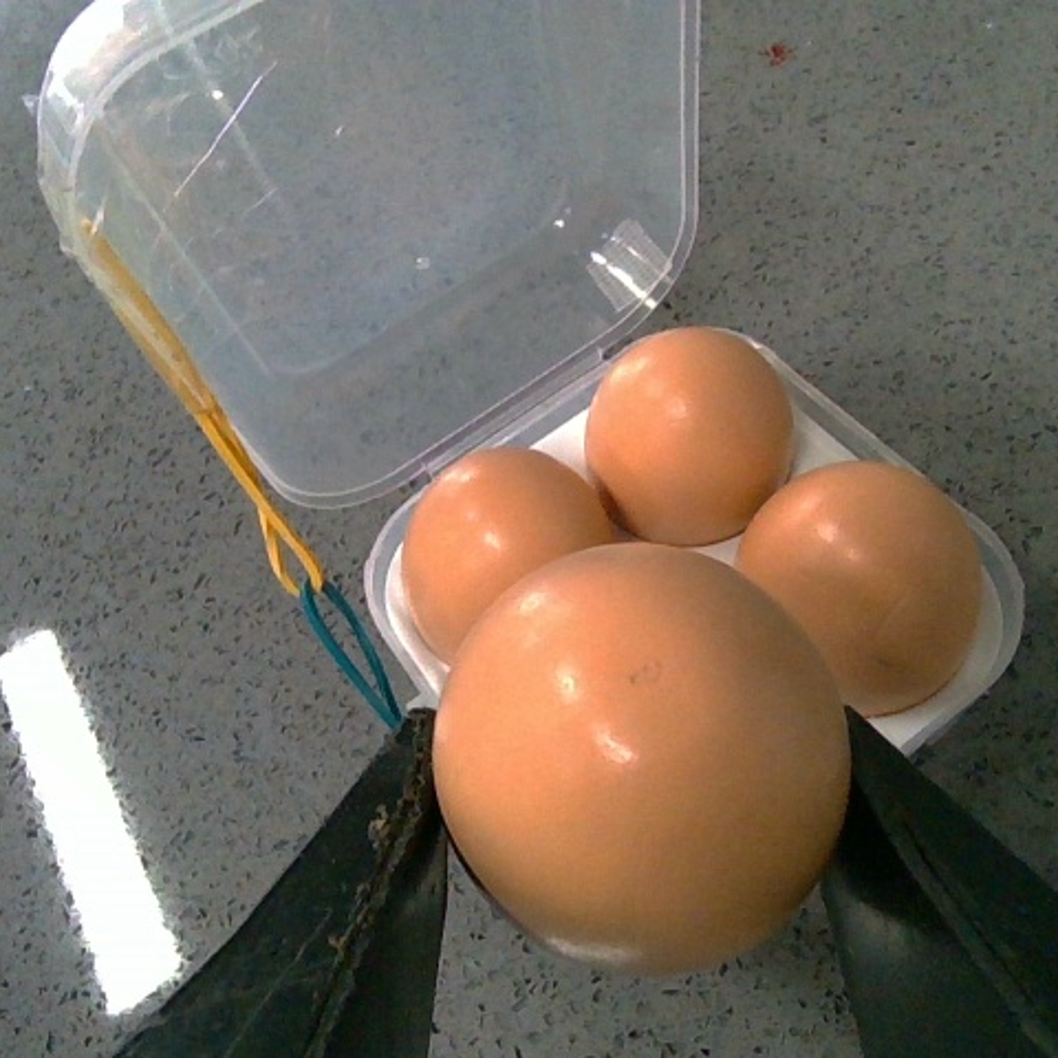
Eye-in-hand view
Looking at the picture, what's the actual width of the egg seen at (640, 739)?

Probably around 3.9 centimeters.

